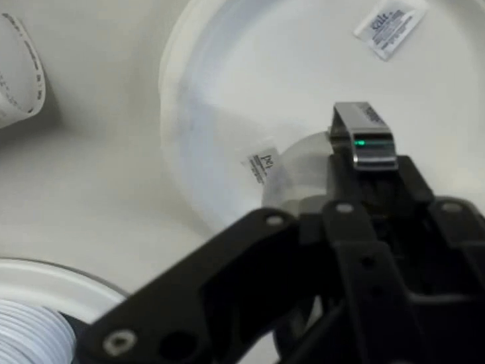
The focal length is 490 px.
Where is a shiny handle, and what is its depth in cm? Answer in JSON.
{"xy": [366, 130], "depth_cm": 16.1}
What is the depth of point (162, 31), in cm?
27.5
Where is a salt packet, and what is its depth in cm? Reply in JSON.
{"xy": [391, 18], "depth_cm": 26.9}
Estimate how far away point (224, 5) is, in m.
0.26
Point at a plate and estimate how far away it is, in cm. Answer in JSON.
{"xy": [187, 44], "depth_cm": 25.9}
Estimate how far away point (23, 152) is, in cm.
30.9
